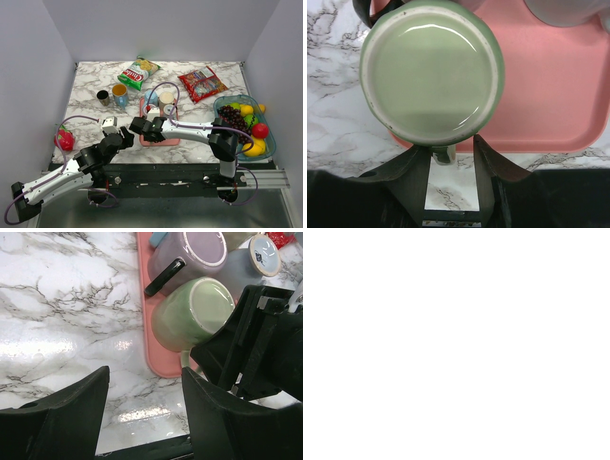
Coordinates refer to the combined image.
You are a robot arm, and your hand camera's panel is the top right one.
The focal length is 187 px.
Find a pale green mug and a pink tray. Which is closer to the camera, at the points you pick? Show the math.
Pale green mug: at (430, 71), depth: about 9.5 cm
Pink tray: at (553, 95), depth: about 18.6 cm
Compare the depths: 9.5 < 18.6
Closer to the camera: pale green mug
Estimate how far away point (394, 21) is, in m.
0.09
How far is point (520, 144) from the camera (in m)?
0.20
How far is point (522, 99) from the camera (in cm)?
18.8
